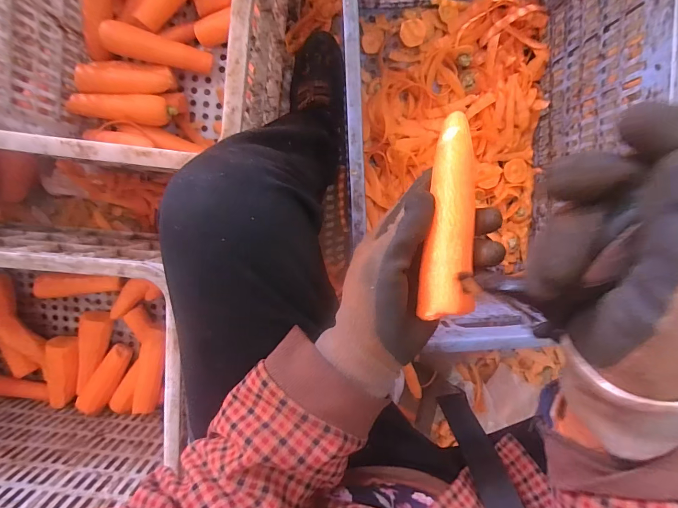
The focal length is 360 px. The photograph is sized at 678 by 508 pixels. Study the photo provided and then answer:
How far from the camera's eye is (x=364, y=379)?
23.8cm

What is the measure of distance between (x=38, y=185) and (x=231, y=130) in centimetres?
46.7

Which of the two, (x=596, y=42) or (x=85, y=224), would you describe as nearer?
(x=596, y=42)

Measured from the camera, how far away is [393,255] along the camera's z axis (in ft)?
0.76

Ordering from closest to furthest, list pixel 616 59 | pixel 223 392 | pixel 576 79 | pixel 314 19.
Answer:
pixel 223 392, pixel 616 59, pixel 576 79, pixel 314 19

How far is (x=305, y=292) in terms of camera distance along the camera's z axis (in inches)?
10.56

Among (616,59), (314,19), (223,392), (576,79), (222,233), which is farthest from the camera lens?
(314,19)

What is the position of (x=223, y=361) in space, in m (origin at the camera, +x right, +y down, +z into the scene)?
(-0.082, 0.076, 0.253)

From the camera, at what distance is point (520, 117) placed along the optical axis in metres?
0.58

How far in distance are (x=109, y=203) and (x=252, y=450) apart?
573mm

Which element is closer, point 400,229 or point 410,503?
point 400,229

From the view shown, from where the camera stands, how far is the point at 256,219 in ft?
0.77

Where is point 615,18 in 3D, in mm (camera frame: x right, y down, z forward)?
(337, -287, 435)

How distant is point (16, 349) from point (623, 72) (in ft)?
3.26

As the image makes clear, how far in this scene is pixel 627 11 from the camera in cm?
41.9

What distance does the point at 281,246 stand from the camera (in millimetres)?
247

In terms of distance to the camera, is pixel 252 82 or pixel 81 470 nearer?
pixel 252 82

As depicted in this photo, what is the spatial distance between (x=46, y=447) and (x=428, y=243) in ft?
2.20

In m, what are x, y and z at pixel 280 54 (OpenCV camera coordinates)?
(-0.087, -0.298, 0.532)

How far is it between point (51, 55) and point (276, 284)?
54.6 centimetres

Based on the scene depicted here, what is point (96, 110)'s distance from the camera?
526 millimetres

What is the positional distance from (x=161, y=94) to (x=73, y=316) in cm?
43.2

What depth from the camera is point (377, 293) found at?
230 millimetres
